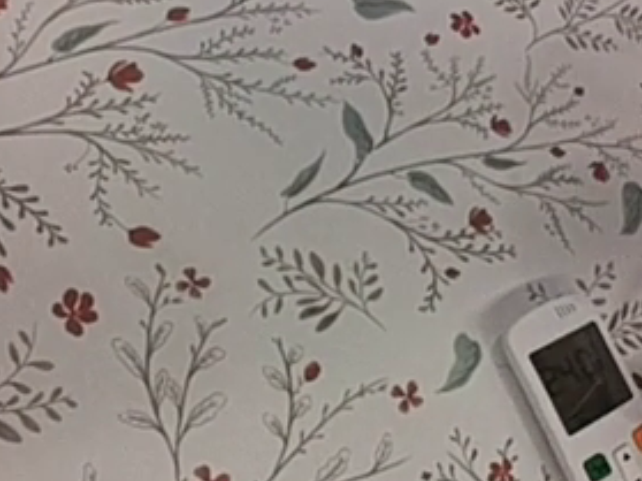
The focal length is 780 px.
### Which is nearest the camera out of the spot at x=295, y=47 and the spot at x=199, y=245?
the spot at x=199, y=245

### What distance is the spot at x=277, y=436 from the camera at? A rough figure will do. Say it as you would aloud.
twenty-eight centimetres

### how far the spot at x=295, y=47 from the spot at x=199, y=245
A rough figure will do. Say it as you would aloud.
eleven centimetres

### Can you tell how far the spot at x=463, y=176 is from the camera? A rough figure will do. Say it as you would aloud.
thirty-five centimetres

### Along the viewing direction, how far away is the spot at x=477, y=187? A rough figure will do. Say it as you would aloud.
thirty-five centimetres

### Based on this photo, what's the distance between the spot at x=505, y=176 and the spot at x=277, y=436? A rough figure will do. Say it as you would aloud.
sixteen centimetres

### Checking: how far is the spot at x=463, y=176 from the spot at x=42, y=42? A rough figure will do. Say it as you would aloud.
nineteen centimetres

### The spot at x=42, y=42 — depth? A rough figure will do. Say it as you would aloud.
thirty-two centimetres

